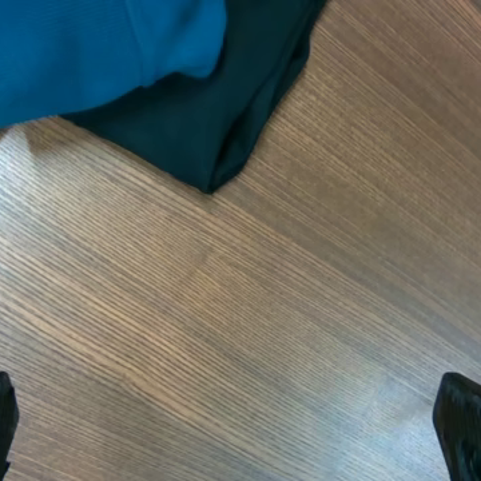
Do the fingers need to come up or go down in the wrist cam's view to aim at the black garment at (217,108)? up
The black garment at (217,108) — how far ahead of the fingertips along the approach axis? 169 mm
